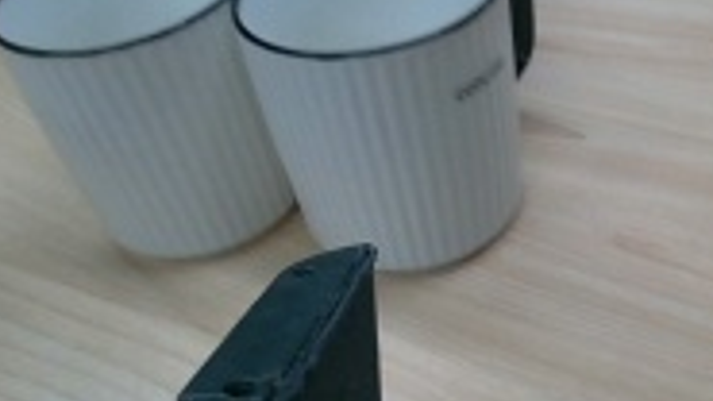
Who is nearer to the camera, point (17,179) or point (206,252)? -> point (206,252)
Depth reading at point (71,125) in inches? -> Its depth is about 11.7 in.
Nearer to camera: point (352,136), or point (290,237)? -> Should be point (352,136).
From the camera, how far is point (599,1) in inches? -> That's 16.6 in.
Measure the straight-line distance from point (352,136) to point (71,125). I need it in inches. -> Estimated: 3.7 in.
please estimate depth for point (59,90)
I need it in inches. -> I'd say 11.2 in.
